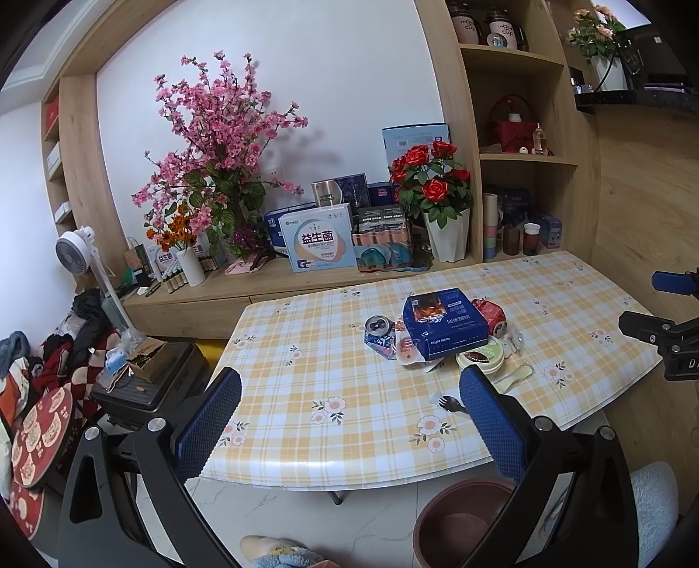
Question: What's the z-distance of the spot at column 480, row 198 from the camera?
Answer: Roughly 745 mm from the viewpoint.

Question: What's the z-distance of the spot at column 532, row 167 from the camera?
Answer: Roughly 907 mm from the viewpoint.

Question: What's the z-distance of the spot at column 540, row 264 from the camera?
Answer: Roughly 731 mm from the viewpoint.

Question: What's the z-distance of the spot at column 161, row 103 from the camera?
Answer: Roughly 961 mm from the viewpoint.

